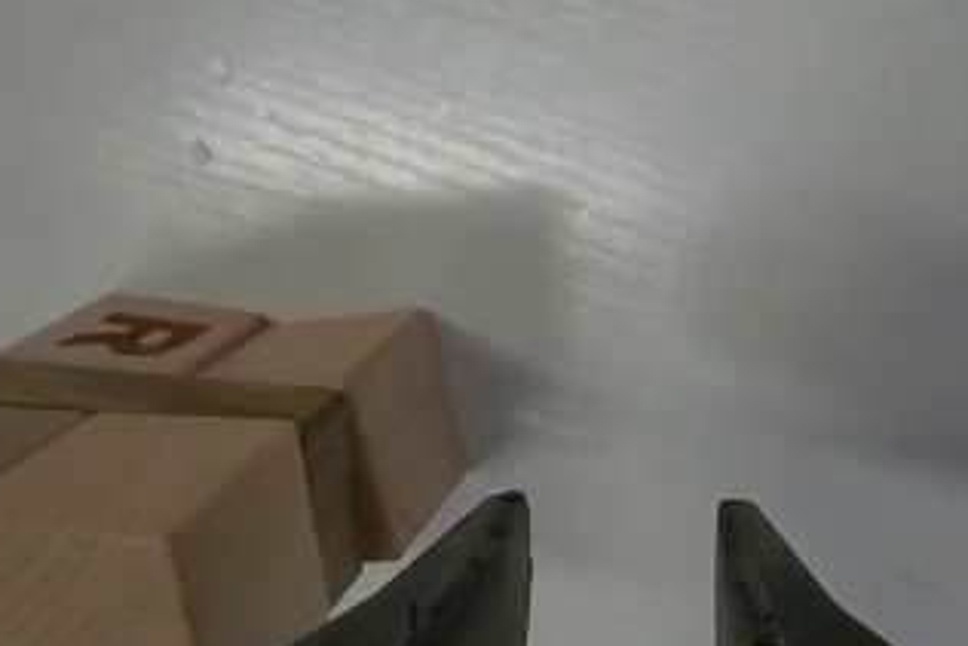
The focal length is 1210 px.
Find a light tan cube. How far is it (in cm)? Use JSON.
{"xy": [375, 356], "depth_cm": 17.9}
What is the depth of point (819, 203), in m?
0.17
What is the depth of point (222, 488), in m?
0.14
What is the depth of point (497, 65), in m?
0.18
